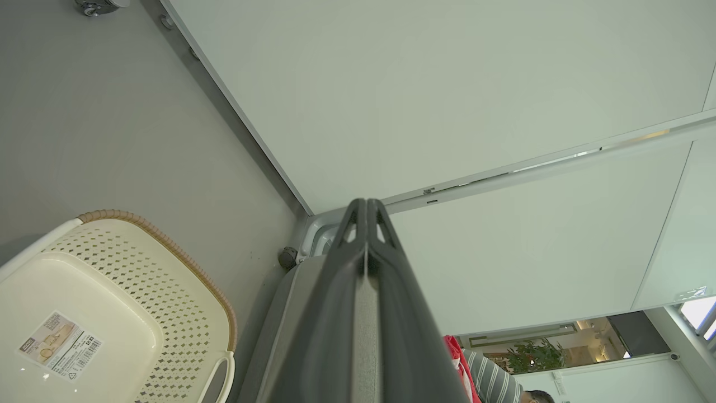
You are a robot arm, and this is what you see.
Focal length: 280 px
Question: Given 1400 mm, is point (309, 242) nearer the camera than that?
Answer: yes

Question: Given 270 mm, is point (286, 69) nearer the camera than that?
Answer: no

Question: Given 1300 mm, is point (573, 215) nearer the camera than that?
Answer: yes

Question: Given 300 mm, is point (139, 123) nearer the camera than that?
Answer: no

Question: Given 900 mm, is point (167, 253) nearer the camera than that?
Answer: yes

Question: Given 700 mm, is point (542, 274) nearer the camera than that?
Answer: no

